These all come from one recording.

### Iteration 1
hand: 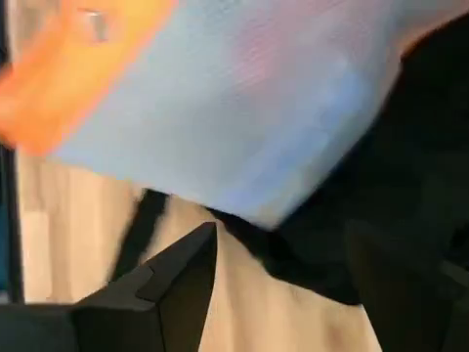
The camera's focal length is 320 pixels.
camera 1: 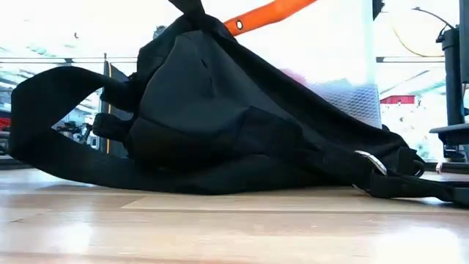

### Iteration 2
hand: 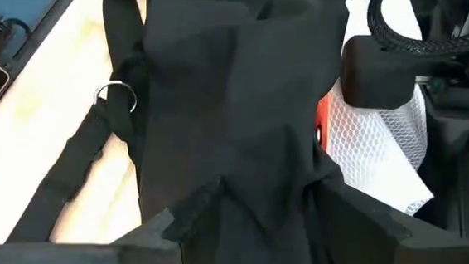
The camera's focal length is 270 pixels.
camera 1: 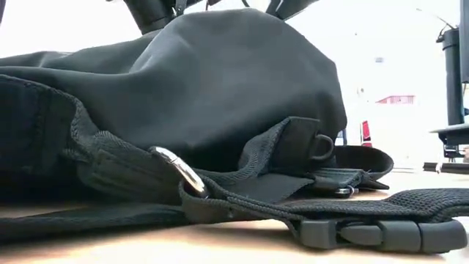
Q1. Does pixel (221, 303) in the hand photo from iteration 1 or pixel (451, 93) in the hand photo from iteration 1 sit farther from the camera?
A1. pixel (221, 303) in the hand photo from iteration 1

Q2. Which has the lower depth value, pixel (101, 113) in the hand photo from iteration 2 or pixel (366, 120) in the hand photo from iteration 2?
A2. pixel (366, 120) in the hand photo from iteration 2

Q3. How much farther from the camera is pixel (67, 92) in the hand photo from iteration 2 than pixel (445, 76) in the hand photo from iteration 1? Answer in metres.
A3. 0.036 m

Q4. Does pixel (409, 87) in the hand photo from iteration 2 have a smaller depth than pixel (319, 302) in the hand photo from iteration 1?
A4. yes

